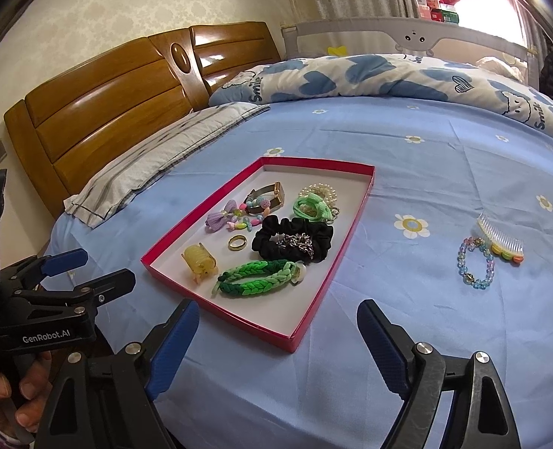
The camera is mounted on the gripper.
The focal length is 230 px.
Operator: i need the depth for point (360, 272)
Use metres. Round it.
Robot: 0.21
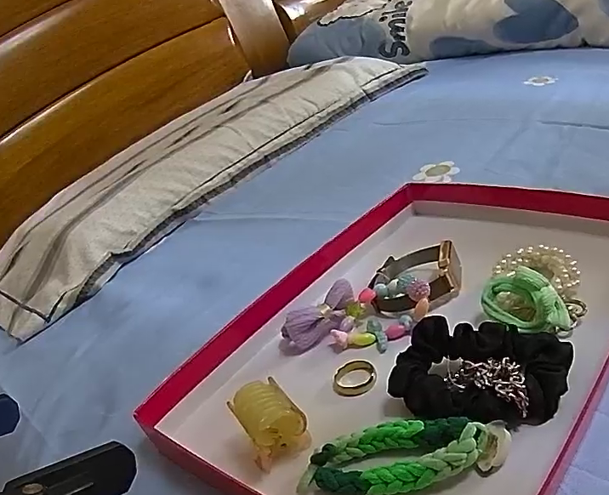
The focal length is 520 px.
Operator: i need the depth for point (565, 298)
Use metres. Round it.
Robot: 0.27
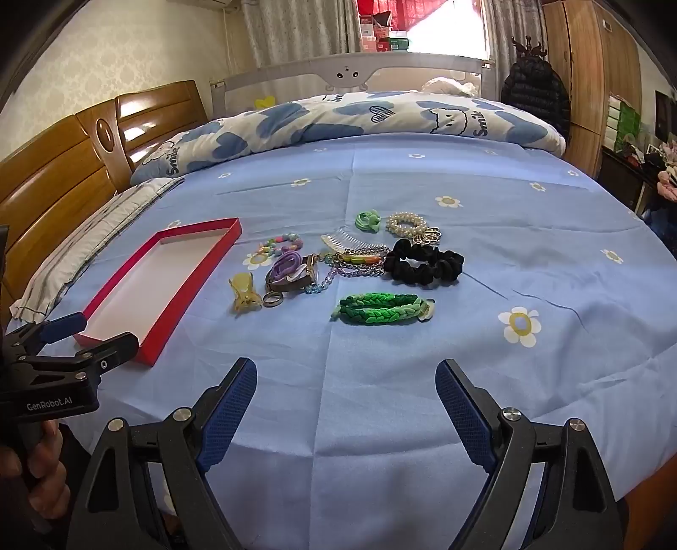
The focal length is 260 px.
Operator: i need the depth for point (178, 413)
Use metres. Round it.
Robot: 0.07
